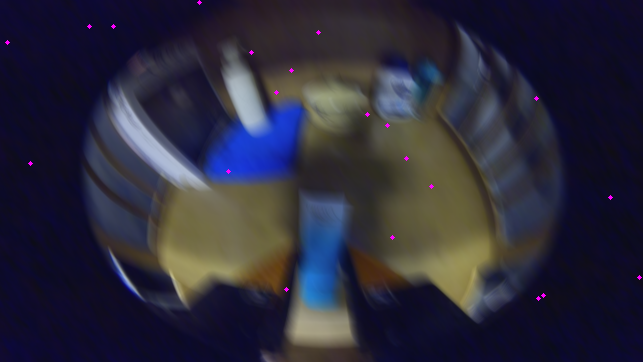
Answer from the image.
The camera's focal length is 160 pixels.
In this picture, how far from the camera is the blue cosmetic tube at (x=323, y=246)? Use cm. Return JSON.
{"answer_cm": 12.3}
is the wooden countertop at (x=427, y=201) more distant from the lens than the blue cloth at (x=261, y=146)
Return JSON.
{"answer": false}
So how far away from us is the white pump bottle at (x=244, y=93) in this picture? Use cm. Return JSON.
{"answer_cm": 16.7}
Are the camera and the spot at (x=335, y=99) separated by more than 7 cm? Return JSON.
{"answer": true}
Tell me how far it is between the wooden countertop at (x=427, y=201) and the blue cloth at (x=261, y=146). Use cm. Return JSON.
{"answer_cm": 22.3}
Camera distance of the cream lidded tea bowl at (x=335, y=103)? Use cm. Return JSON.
{"answer_cm": 17.5}
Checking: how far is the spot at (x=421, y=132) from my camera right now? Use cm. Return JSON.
{"answer_cm": 22.5}
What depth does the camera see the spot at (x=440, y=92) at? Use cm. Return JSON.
{"answer_cm": 19.3}
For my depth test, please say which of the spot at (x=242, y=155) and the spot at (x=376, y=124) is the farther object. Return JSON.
{"answer": "spot at (x=376, y=124)"}
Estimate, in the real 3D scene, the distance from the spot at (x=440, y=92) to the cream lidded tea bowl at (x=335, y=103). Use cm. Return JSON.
{"answer_cm": 22.2}
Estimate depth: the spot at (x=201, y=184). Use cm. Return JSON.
{"answer_cm": 19.2}
